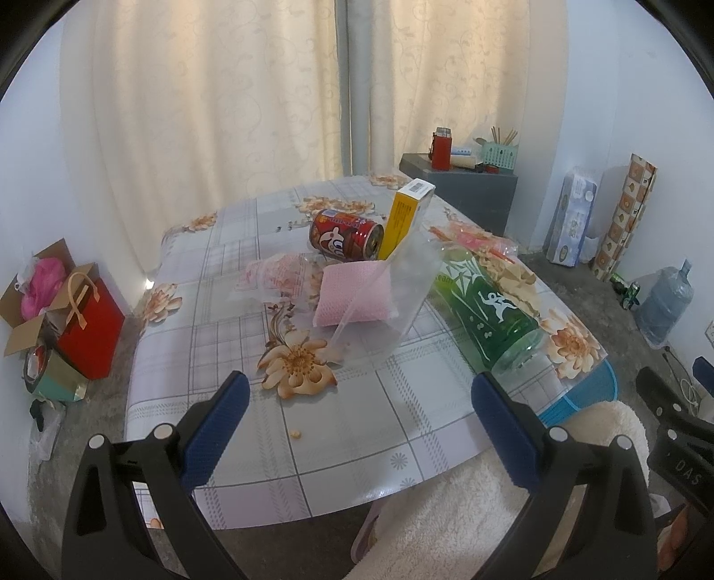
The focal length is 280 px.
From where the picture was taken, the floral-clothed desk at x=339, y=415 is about 22.3 centimetres away.
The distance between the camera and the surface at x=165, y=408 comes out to 21.1 centimetres.
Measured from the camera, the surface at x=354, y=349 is 27.8 centimetres away.
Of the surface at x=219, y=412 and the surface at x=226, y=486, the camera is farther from the surface at x=226, y=486.
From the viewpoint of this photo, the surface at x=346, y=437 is 20.8 centimetres away.
